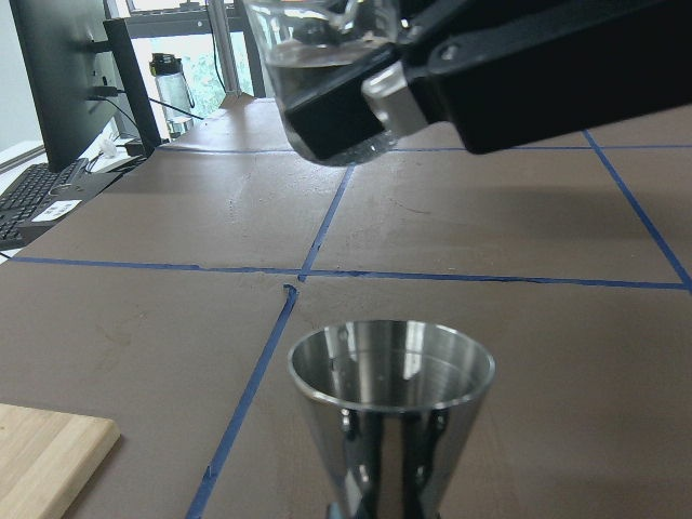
Which is closer to the camera if you compare pixel (634,275) and pixel (39,263)?

pixel (634,275)

please estimate depth for pixel (606,239)
[centimeters] Just the number.

58.3

Tell me by how much pixel (10,171) is farther from the camera than pixel (663,53). [centimeters] Just the number.

115.7

Could you tell me how far apart pixel (663,53) and pixel (148,406) really are in centimeters? Just the number.

42.3

